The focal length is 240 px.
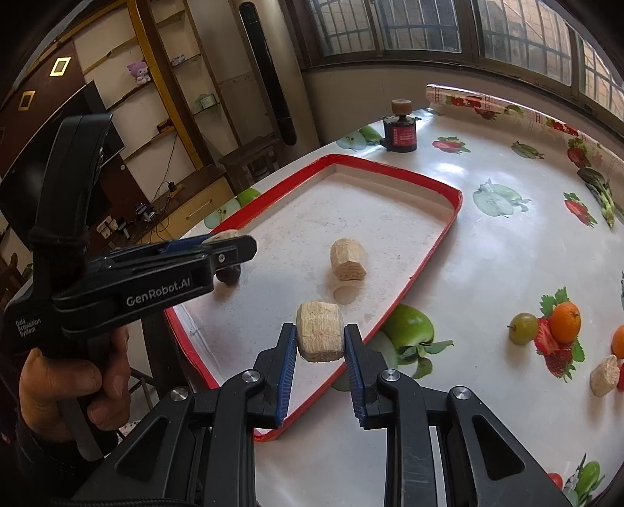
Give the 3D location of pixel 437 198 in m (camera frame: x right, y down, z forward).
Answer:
(0.142, -0.084, 0.253)

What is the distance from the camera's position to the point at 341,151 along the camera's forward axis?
0.376 meters

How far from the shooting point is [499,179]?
0.271 metres

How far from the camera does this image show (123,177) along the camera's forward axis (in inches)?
52.55

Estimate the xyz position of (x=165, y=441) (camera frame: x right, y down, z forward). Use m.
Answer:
(-0.040, 0.045, 0.041)

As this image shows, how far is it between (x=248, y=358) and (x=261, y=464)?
91 millimetres

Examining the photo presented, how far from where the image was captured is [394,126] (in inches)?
13.01

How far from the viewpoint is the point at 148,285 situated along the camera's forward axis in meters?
0.088

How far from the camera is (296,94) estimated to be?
1541mm

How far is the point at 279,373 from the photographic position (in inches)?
3.04

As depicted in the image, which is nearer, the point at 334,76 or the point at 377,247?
the point at 377,247

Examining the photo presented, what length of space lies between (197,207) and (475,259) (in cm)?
177.5

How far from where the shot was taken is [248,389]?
0.068 metres

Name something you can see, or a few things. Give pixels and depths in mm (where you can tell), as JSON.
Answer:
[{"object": "dark plum", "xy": [229, 274]}, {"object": "green grape", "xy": [523, 328]}, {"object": "shorter sugarcane chunk", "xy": [321, 332], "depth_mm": 115}]

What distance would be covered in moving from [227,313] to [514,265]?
11.52 inches

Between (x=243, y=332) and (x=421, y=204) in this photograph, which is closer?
(x=243, y=332)

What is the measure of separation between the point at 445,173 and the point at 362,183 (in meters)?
0.131

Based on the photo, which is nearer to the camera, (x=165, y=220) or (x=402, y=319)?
(x=402, y=319)
